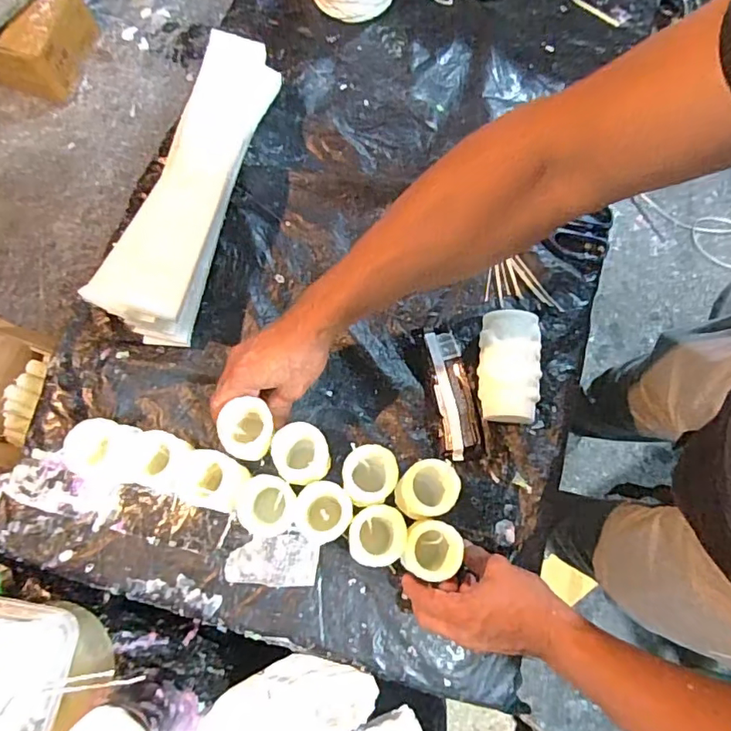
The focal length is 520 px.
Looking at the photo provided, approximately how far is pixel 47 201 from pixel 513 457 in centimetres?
162.6

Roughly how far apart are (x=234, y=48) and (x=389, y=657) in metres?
0.724

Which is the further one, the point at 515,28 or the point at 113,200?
the point at 113,200

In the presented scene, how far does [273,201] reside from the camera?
68.1 cm

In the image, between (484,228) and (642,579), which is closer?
(484,228)

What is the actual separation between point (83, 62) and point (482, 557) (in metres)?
1.975

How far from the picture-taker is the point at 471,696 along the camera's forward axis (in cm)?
54.2

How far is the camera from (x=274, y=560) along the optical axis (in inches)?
21.86

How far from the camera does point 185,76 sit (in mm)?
1711

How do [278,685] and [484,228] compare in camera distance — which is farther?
[278,685]

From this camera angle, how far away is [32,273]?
151.4cm

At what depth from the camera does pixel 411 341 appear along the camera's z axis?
24.90 inches

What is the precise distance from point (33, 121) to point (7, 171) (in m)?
0.198

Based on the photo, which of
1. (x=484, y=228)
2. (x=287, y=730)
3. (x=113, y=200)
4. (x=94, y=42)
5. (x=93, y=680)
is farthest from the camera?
(x=94, y=42)

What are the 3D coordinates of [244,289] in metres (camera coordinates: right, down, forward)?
(-0.151, -0.095, 0.644)

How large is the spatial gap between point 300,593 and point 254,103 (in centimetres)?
58.2

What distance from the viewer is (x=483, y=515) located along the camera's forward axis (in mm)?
577

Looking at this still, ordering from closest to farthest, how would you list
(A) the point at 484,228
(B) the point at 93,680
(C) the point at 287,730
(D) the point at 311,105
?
1. (A) the point at 484,228
2. (B) the point at 93,680
3. (C) the point at 287,730
4. (D) the point at 311,105

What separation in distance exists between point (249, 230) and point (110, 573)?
1.421 feet

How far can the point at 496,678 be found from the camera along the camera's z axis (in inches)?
21.46

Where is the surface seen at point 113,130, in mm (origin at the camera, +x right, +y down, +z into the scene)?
(-783, -732, 1605)

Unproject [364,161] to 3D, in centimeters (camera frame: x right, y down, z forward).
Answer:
(-0.2, -27.7, 70.0)

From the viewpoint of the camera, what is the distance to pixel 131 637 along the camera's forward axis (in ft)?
1.806
